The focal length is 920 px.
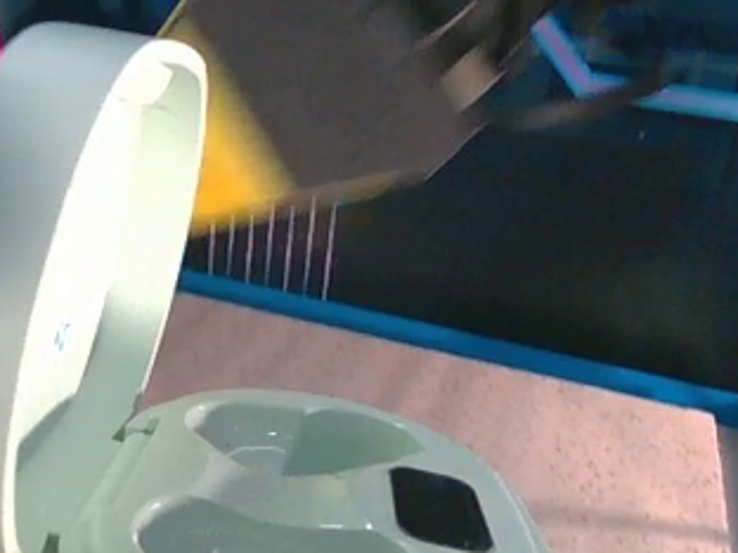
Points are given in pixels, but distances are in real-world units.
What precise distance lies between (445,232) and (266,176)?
0.605 m

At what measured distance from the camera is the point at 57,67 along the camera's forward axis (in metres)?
0.069

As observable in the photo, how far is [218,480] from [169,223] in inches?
1.50

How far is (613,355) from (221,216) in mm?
634

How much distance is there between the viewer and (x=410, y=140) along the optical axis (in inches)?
6.72

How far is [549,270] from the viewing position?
0.743 metres

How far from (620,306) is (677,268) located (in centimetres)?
5.1

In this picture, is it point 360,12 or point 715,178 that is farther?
point 715,178

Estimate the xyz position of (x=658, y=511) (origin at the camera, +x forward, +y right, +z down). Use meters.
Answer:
(0.550, 0.169, 0.138)

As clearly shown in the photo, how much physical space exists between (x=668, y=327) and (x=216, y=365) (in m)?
0.349

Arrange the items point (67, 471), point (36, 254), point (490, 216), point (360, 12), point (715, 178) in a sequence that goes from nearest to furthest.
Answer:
point (36, 254) < point (67, 471) < point (360, 12) < point (715, 178) < point (490, 216)

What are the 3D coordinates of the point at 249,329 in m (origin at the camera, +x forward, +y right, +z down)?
(0.715, -0.094, 0.042)

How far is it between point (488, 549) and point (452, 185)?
67.7cm

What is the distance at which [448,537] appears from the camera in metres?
0.076

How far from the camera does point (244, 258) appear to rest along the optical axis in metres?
0.819

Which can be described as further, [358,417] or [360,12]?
[360,12]

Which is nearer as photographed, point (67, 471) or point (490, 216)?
point (67, 471)

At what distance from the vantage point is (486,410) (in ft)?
2.104

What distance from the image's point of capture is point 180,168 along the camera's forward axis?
0.337ft

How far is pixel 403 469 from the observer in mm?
86

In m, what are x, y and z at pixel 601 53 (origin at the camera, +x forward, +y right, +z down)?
(0.682, 0.167, -0.161)

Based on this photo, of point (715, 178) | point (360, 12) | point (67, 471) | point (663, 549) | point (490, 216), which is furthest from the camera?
point (490, 216)

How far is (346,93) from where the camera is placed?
165 millimetres
